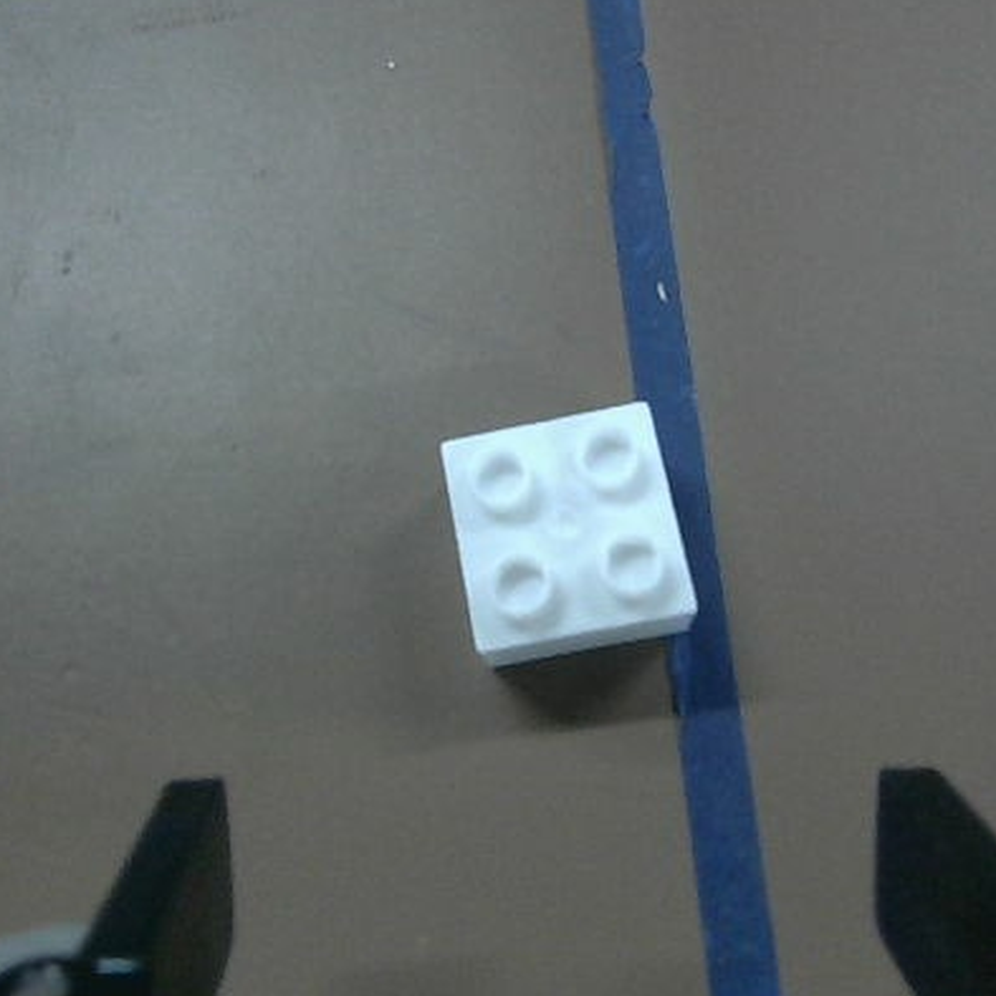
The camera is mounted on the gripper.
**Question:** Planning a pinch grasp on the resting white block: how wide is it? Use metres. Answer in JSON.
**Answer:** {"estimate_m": 0.031}

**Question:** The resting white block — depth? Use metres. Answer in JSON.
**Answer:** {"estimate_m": 0.170}

